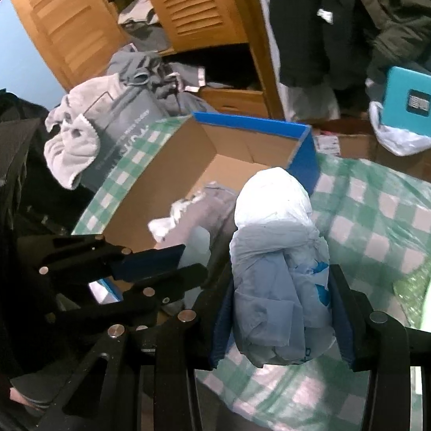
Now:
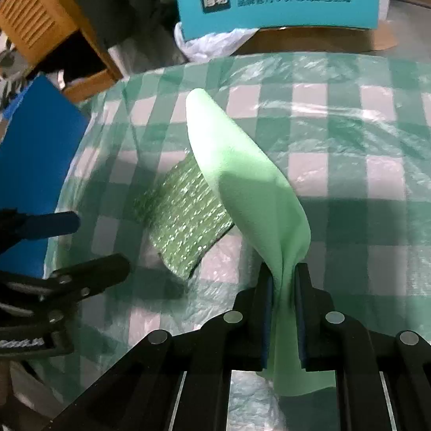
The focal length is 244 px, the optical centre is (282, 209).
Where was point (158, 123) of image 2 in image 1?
[403, 223]
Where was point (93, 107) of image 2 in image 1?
[323, 167]
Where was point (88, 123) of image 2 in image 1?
[319, 180]
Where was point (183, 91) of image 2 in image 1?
[422, 205]
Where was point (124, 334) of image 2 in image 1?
hidden
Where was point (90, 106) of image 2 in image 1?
[318, 163]
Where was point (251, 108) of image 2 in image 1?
out of view
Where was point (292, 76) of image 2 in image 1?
out of view
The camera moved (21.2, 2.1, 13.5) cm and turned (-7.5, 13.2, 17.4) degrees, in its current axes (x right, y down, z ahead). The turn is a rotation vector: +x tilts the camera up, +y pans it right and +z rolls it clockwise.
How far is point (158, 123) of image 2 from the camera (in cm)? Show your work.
In image 1: (403, 223)
Lens distortion: too large to triangulate
Depth ≈ 20.9 cm
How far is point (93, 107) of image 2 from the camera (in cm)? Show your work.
In image 1: (323, 167)
Lens distortion: too large to triangulate
Depth ≈ 24.1 cm
